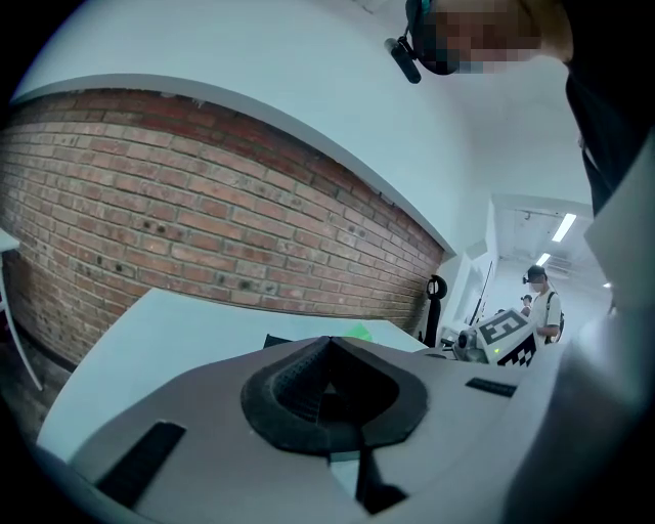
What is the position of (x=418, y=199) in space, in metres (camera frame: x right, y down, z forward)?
(0.464, -0.321, 0.702)

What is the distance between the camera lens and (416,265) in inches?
41.51

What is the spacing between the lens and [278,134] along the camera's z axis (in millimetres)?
461

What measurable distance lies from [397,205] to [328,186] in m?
0.401

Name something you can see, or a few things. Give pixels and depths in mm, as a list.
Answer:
- brick wall (206, 215): 420 mm

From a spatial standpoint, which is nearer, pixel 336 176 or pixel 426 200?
pixel 336 176

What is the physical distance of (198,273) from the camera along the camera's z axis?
0.440m

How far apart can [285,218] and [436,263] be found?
1.338 meters

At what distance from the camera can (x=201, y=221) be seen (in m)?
0.416

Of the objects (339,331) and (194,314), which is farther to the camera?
(339,331)

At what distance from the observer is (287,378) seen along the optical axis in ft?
0.199

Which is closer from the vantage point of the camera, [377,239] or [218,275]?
[218,275]

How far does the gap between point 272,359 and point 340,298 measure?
711mm

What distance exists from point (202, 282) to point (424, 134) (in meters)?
1.284

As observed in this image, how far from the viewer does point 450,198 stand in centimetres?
90.0

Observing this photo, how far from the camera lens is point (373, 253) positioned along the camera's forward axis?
2.646 feet

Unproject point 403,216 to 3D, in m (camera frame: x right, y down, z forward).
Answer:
(0.462, -0.273, 0.871)

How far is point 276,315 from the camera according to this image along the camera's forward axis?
56.2cm
